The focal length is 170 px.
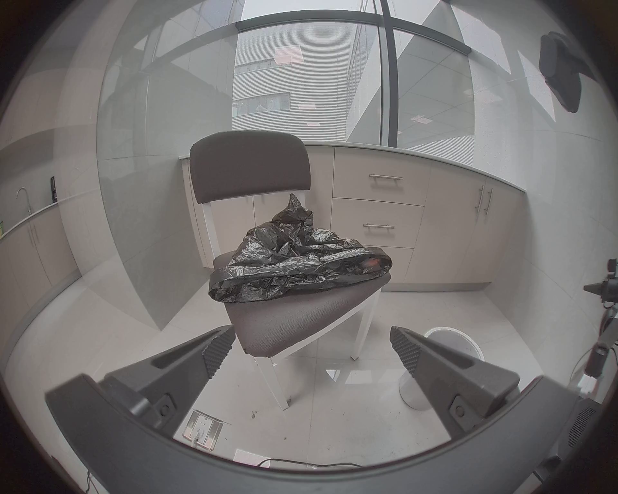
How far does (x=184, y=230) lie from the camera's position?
0.797 metres

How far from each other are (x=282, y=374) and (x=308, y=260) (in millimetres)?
516

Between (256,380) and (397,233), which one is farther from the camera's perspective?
(397,233)

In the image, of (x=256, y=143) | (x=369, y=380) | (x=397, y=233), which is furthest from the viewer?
(x=397, y=233)

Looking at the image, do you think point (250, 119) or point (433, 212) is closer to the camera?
point (433, 212)

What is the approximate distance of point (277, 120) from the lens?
1070mm

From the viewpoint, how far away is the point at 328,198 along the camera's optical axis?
72.8 centimetres

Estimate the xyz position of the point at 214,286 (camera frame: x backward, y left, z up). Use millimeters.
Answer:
(-260, 162, -66)

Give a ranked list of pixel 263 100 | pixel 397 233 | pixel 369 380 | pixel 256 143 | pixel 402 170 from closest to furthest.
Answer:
pixel 256 143 < pixel 369 380 < pixel 402 170 < pixel 397 233 < pixel 263 100

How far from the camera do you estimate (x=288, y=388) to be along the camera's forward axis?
489 millimetres

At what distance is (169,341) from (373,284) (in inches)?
36.16

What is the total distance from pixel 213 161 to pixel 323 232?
35.4cm

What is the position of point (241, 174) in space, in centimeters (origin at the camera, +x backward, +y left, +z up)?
(-43.6, 19.3, 21.1)

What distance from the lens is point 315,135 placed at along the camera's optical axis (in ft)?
3.643

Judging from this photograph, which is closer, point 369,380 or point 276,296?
point 276,296

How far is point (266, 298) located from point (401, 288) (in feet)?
3.222

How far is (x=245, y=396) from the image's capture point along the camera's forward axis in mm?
445

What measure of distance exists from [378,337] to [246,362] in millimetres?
592

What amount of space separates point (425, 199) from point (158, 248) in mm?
1285

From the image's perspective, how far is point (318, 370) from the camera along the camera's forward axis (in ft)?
1.827

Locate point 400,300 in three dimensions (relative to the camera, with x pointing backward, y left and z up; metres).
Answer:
(-0.901, -0.557, -0.319)

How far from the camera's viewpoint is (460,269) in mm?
804

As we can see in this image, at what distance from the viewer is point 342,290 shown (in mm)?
324
